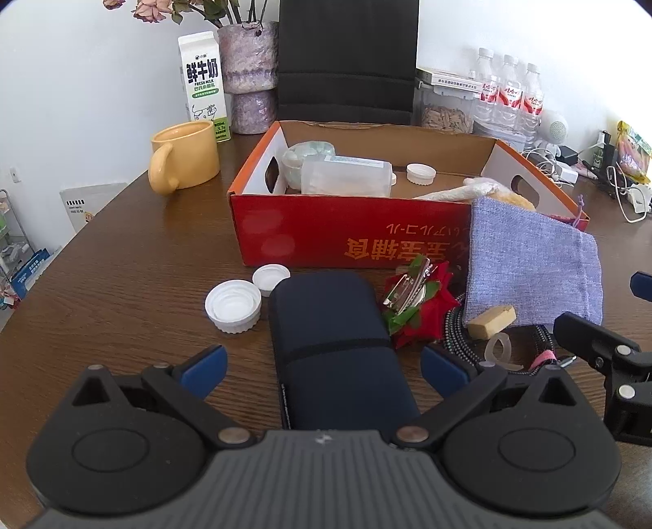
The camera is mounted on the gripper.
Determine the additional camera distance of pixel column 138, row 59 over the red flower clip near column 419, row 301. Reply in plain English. 358 mm farther.
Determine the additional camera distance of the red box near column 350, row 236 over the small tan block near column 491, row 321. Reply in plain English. 57 mm farther.
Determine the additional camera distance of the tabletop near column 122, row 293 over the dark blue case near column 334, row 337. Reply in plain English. 64 mm farther.
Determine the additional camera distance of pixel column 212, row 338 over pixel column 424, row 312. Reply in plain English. 27 mm farther.
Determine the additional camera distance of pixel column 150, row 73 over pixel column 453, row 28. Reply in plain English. 124 mm farther.
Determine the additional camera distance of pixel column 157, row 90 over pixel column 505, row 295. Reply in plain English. 404 mm farther.
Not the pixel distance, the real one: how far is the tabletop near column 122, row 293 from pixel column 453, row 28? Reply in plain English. 739 mm or so.
